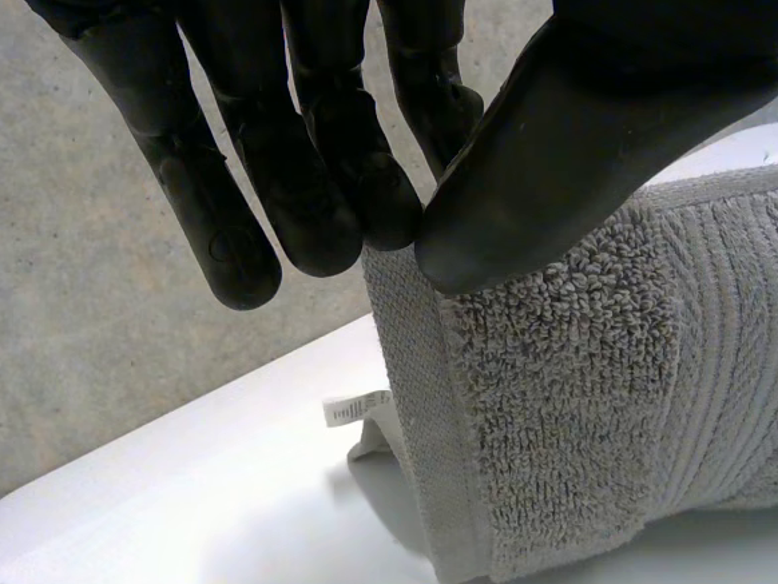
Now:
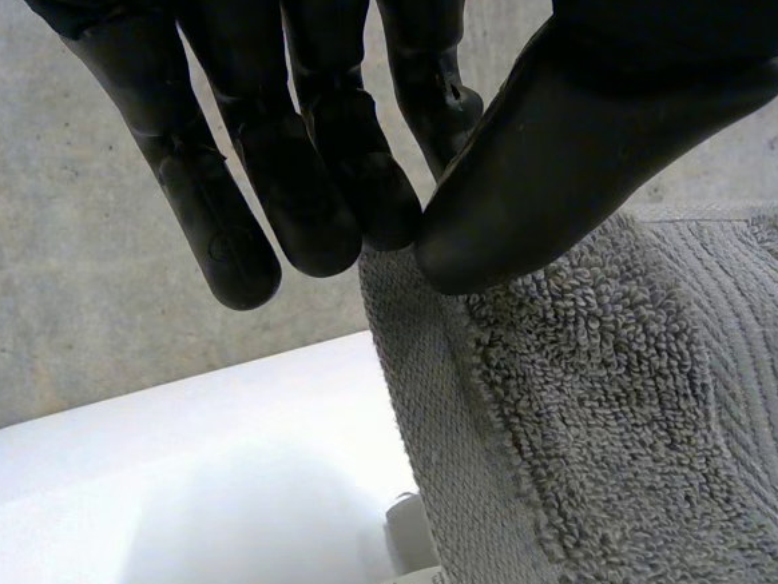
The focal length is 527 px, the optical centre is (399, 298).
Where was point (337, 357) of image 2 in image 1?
[289, 371]
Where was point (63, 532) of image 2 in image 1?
[92, 556]
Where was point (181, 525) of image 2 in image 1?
[182, 531]
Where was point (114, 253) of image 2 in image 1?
[78, 323]
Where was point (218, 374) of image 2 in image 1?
[191, 406]
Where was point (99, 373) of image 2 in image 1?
[88, 426]
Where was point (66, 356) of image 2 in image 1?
[55, 418]
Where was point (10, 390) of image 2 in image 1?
[13, 458]
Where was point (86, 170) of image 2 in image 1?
[38, 258]
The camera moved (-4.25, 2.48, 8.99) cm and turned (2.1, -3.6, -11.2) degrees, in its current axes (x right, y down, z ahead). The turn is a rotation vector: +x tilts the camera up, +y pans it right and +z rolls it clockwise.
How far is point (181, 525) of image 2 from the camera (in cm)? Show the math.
Same point in image 1: (182, 531)
Lens distortion: small
With the camera's turn undone = (182, 531) rotated by (-2.1, 3.6, 11.2) degrees = (175, 505)
Parallax in y = 505 − 525 = -20 px
Pixels from centre = 505 − 298 = 207 px
Depth = (focal length × move down − pixels from centre × move ahead) ÷ parallax = (527 × 2.48 − 207 × 8.99) ÷ (-20) = (1306.96 − 1860.93) ÷ (-20) = -553.97 ÷ (-20) = 27.7 cm
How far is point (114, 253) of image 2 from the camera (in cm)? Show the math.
Same point in image 1: (78, 323)
Lens distortion: small
With the camera's turn undone = (78, 323) rotated by (-2.1, 3.6, 11.2) degrees = (121, 284)
Parallax in y = 284 − 253 = 31 px
Pixels from centre = 284 − 298 = -14 px
Depth = (focal length × move down − pixels from centre × move ahead) ÷ parallax = (527 × 2.48 − (-14) × 8.99) ÷ 31 = (1306.96 − (-125.86)) ÷ 31 = 1432.82 ÷ 31 = 46.2 cm
